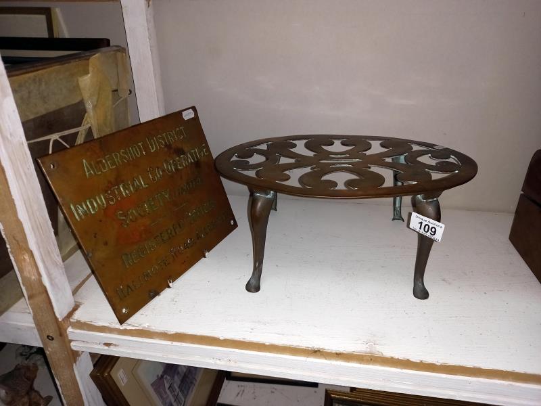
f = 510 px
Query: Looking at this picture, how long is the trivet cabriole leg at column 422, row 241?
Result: 137 mm
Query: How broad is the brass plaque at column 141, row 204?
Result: 286 mm
